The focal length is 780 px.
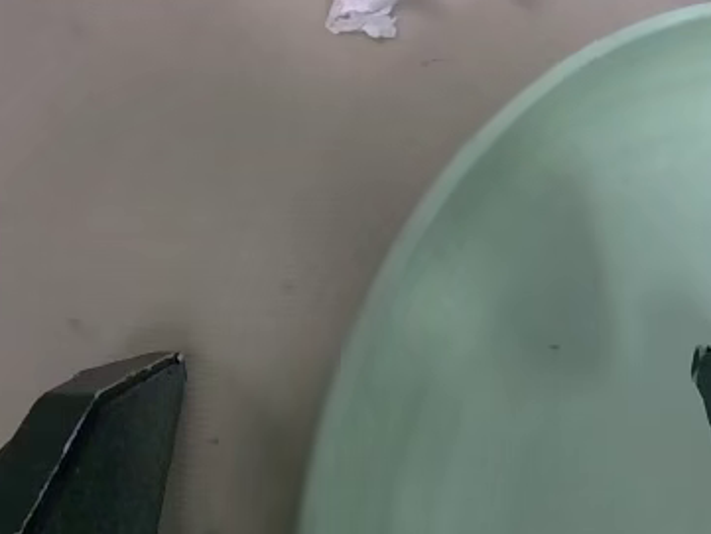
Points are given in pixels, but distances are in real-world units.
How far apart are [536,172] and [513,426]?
0.038 m

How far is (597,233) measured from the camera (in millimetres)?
122

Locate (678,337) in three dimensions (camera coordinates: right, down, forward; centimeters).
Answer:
(5.2, 1.1, 12.5)

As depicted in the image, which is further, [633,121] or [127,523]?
[633,121]

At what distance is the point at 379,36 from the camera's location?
0.122m

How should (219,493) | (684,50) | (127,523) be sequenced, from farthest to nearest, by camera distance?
1. (684,50)
2. (219,493)
3. (127,523)

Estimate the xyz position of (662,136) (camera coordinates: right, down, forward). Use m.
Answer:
(0.050, -0.021, 0.128)

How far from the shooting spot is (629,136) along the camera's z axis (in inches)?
4.90

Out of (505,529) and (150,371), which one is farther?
(505,529)

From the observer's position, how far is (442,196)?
0.110 metres

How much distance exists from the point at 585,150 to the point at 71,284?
78 mm

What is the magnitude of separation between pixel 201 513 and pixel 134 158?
0.161 ft

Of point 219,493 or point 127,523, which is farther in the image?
point 219,493

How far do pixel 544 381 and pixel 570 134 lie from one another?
0.037 metres

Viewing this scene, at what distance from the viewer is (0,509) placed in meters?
0.064

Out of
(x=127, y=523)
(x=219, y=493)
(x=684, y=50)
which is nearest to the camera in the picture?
(x=127, y=523)

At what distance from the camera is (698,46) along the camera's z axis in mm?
127

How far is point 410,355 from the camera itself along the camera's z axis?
10.7 cm

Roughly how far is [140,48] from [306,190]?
0.031 m

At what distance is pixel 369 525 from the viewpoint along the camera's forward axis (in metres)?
0.100

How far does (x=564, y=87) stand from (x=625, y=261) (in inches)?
1.14

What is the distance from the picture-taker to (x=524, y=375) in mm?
114

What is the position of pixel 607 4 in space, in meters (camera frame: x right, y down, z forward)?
(0.045, -0.047, 0.139)
